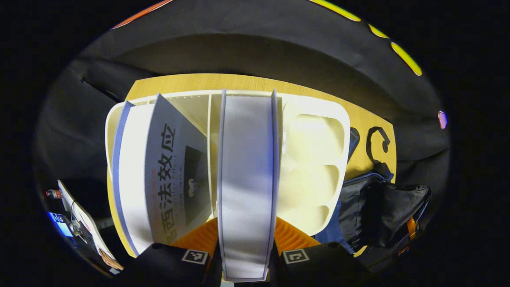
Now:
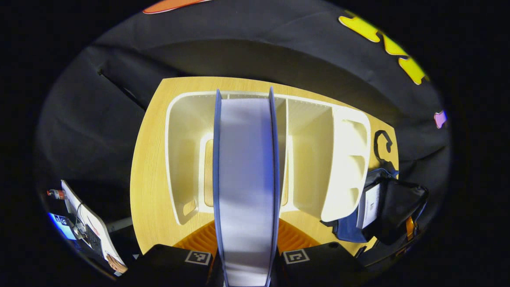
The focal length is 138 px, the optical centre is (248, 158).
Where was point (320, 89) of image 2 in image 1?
[300, 80]
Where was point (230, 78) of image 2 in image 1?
[199, 73]
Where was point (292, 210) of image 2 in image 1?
hidden
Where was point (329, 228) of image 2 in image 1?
hidden
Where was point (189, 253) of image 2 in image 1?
on the gripper
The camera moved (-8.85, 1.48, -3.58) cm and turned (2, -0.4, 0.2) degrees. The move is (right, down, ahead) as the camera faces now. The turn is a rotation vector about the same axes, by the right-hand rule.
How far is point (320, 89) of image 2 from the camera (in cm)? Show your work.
Same point in image 1: (300, 80)
Lens distortion: too large to triangulate
Estimated depth: about 35.8 cm
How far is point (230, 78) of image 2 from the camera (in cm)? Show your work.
Same point in image 1: (199, 73)
Lens distortion: too large to triangulate
Estimated depth: about 36.2 cm
